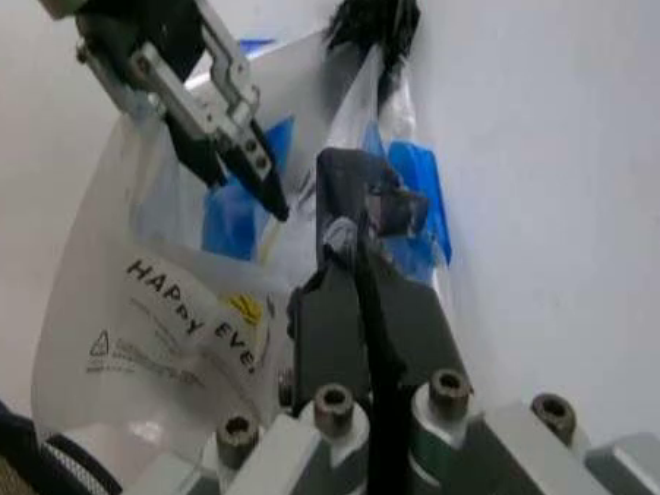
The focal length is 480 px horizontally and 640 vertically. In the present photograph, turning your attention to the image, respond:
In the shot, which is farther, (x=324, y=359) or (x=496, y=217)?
(x=496, y=217)

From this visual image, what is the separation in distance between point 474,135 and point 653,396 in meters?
0.236

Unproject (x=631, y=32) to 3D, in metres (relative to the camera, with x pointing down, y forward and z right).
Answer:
(-0.138, 0.424, 0.259)

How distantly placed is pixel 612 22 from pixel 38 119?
0.641 m

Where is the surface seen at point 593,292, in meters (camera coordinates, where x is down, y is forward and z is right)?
(0.031, 0.440, 0.238)

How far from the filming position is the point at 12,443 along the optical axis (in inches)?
24.46

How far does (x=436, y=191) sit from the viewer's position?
1.392 feet

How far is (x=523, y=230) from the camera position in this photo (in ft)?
1.485

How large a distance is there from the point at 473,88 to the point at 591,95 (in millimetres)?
101

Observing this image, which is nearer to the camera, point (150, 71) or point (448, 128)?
point (150, 71)

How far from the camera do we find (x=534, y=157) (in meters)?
0.447

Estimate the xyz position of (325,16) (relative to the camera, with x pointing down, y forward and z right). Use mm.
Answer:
(-176, 491, -6)

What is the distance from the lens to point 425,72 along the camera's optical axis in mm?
469

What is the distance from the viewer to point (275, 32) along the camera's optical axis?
1.655 feet

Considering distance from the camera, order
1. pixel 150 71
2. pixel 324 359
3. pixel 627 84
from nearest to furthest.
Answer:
pixel 324 359, pixel 150 71, pixel 627 84

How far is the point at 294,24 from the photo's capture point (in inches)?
19.64

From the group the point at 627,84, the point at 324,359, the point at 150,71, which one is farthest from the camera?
the point at 627,84

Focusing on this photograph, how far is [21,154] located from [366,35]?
1.542 ft

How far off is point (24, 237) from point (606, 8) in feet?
2.254

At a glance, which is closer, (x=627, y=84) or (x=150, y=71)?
(x=150, y=71)

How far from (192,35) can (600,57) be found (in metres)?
0.351

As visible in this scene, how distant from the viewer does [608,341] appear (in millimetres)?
438

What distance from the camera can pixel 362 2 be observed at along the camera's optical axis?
0.442 meters
